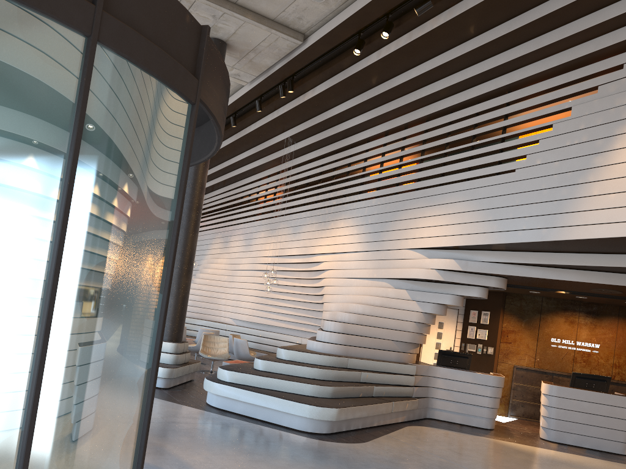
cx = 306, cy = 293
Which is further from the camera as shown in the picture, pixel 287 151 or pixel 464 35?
pixel 287 151

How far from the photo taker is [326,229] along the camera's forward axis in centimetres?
1196

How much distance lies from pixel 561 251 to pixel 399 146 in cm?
380

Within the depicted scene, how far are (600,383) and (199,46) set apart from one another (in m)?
8.76

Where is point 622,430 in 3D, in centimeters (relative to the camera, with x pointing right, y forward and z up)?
(494, 844, -216)

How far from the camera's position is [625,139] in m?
6.38

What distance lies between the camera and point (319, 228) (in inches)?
480

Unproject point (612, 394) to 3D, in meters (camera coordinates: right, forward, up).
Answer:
(4.80, 8.46, -1.60)

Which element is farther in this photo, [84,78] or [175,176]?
[175,176]

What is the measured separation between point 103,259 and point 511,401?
1037 centimetres

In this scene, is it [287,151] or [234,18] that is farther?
[287,151]

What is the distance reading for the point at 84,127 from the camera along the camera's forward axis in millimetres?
2048

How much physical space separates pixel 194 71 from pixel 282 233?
11176 mm

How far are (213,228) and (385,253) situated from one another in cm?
971

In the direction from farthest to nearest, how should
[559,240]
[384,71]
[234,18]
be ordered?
1. [384,71]
2. [234,18]
3. [559,240]

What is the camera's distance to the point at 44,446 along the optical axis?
2.03 metres

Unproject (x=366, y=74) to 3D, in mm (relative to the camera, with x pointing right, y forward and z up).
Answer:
(1038, 9361, 3800)

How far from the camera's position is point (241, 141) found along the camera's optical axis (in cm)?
1417

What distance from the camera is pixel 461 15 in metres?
7.27

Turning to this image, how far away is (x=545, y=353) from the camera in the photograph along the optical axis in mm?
10884

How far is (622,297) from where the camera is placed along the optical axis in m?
9.06

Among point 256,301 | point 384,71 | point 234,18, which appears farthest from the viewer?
point 256,301

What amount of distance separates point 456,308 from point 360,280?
2.69 meters
